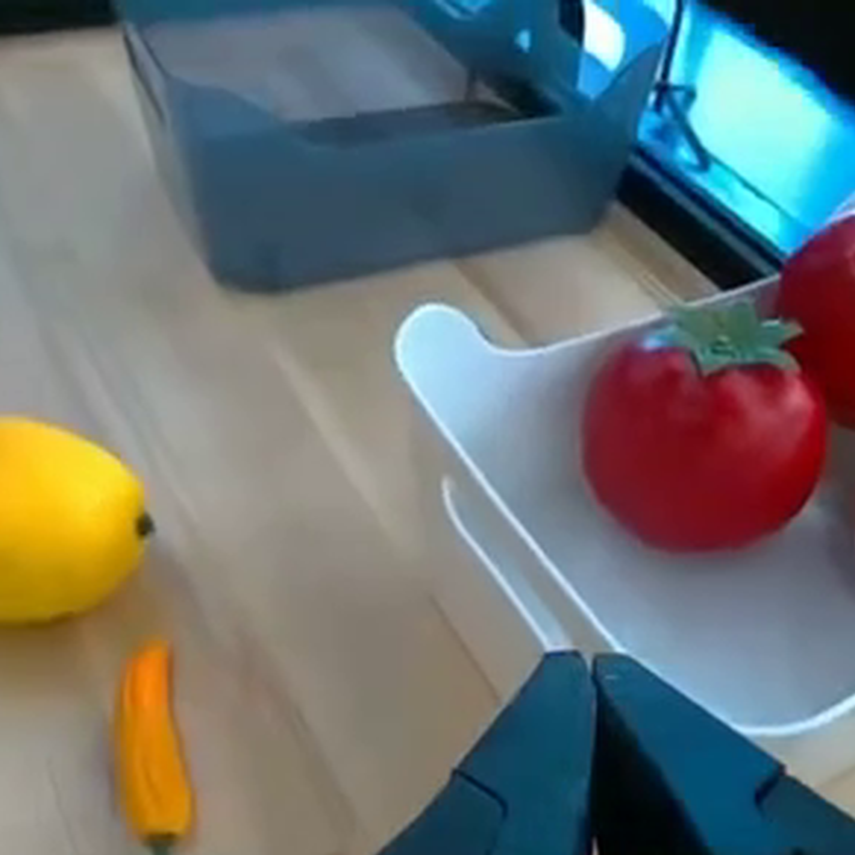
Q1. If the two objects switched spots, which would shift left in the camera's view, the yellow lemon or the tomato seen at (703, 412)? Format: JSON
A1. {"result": "the tomato"}

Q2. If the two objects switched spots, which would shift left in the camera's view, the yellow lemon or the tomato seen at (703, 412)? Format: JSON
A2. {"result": "the tomato"}

